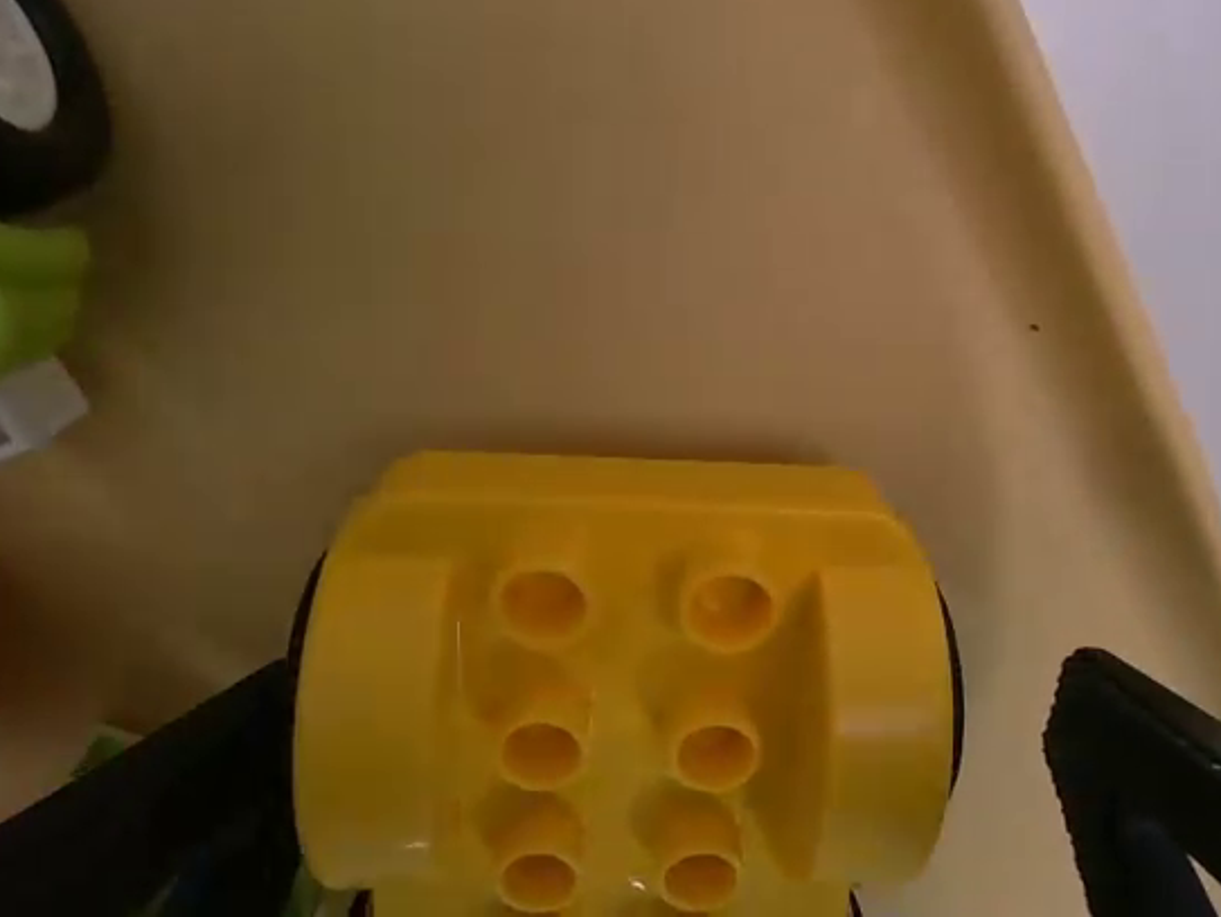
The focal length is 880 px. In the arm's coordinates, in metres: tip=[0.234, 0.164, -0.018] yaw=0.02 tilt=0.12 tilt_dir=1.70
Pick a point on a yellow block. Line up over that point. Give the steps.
Yellow block: at (631, 681)
Going straight down, the gripper lands at: (688, 704)
Error right in the image ~ -0.005 m
Error up in the image ~ 0.011 m
Image right, in the arm's axes = (cos(yaw), sin(yaw)) = (cos(0.02), sin(0.02)) = (1.000, 0.020)
Image up, in the arm's axes = (-sin(yaw), cos(yaw)) = (-0.020, 1.000)
Move = error right * image right + error up * image up = -0.005 * (1.000, 0.020) + 0.011 * (-0.020, 1.000) = (-0.005, 0.011) m
Goal = tip + move = (0.234, 0.164) + (-0.005, 0.011) = (0.229, 0.175) m
Length of the move = sqrt((-0.005)**2 + 0.011**2) = 0.012 m
Lined up before the move (within 0.02 m)? 0.012 < 0.02, so yes
